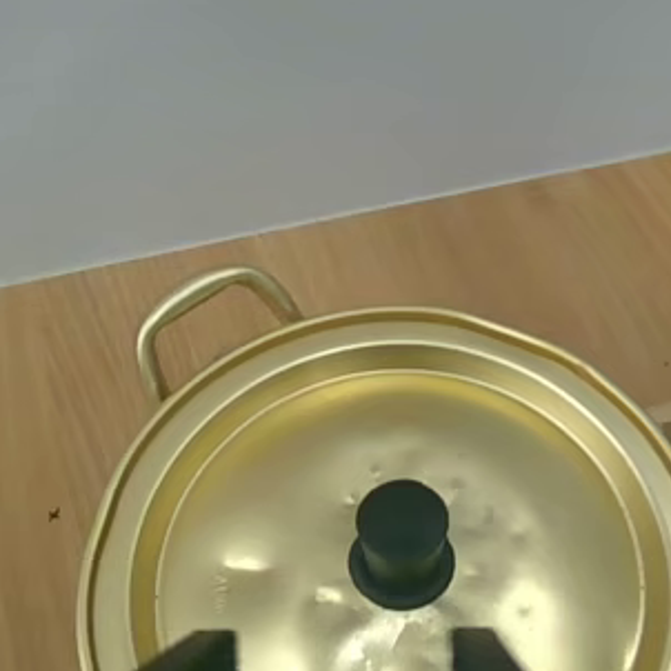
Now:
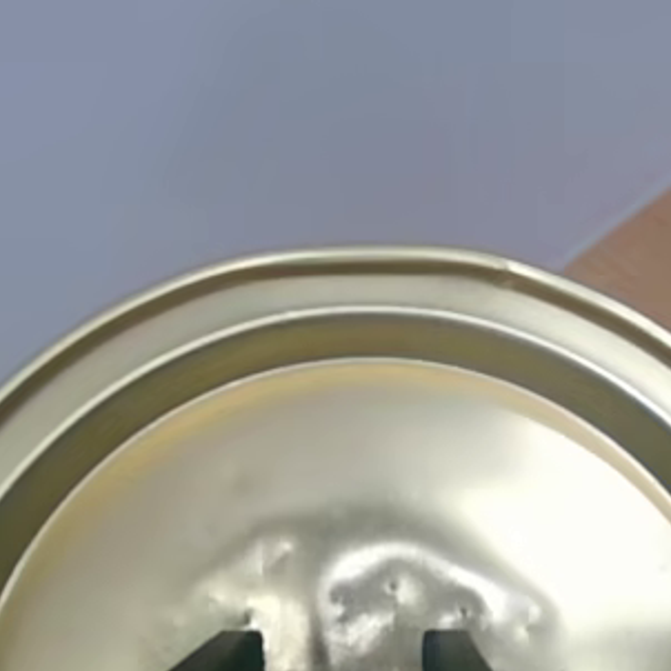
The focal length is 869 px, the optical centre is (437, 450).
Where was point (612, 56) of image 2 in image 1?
out of view
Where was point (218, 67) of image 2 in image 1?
out of view
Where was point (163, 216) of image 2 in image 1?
out of view
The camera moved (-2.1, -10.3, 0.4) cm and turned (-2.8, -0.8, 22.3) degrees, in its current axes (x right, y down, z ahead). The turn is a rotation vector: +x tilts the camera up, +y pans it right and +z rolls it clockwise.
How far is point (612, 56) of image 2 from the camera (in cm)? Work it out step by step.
Same point in image 1: out of view, so can't triangulate
Depth ≈ 32.9 cm
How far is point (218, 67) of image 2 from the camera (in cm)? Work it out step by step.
Same point in image 1: out of view, so can't triangulate
Depth ≈ 28.1 cm
